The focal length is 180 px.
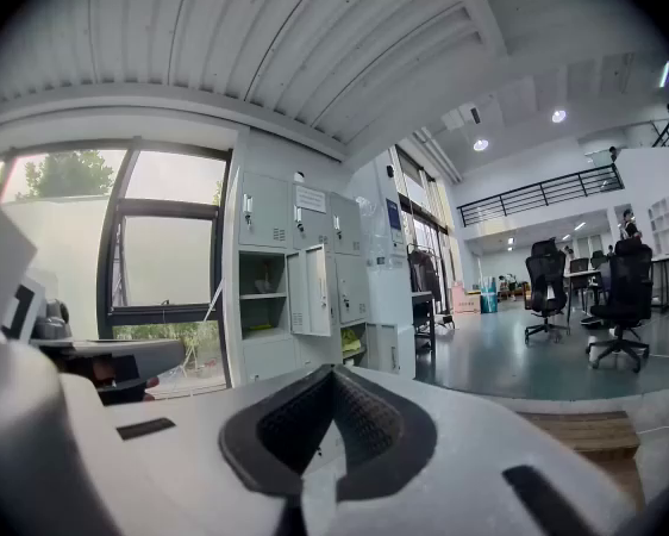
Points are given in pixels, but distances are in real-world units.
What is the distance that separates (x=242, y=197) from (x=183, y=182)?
1.014 metres

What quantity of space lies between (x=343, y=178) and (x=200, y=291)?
1897 mm

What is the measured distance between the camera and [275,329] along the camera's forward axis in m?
0.996

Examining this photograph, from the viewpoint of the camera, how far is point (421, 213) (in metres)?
3.908

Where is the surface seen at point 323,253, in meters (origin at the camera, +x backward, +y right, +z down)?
(-0.823, -0.052, -0.069)

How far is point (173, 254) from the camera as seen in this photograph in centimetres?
114.5

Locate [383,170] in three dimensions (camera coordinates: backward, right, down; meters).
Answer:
(-2.660, 0.791, -1.568)

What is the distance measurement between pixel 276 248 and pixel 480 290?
16.430 feet

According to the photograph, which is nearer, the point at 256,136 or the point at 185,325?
the point at 185,325

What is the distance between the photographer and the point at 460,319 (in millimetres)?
3443

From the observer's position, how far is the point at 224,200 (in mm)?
1392

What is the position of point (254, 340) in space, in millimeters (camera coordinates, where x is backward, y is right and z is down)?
(-766, -380, 338)

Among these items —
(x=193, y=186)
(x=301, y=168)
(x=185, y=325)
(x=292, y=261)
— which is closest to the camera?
(x=292, y=261)

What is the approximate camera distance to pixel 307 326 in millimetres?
829

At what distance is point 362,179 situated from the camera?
89.16 inches

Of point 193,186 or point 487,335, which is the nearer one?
point 193,186

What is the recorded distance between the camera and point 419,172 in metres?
4.670

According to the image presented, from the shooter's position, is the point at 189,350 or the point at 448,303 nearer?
the point at 189,350

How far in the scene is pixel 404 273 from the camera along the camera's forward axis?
156.0 centimetres

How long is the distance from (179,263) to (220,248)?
1.195 ft

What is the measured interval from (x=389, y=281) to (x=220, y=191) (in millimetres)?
1697

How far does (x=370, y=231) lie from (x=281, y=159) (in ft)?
3.584

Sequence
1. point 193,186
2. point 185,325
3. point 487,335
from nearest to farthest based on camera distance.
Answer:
point 185,325 < point 193,186 < point 487,335
